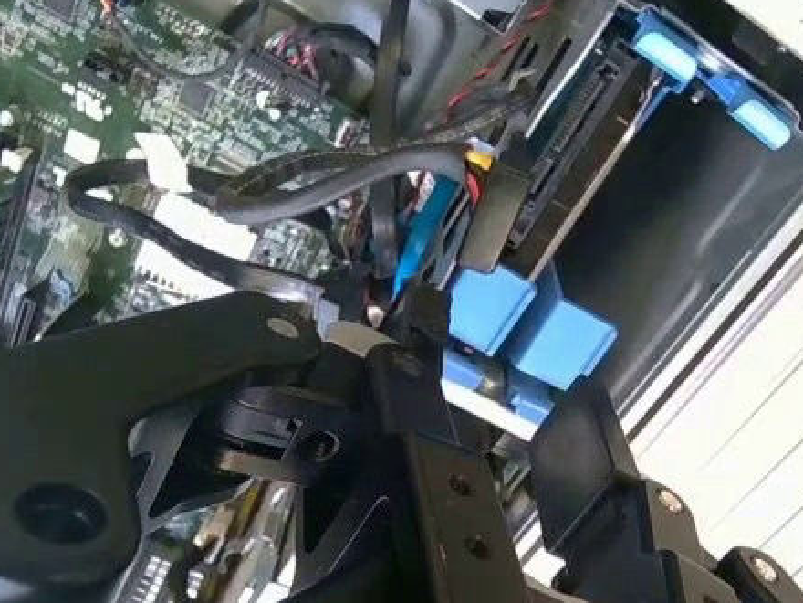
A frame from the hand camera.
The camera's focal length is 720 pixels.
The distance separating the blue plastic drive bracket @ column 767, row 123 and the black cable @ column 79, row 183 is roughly 18.8 cm.
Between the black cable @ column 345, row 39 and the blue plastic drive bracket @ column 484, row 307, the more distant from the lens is the black cable.
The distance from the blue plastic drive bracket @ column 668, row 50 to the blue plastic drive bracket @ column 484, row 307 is 8.3 cm.
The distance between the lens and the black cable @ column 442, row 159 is 14.1 cm.
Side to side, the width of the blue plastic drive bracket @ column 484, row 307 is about 2.2 cm.
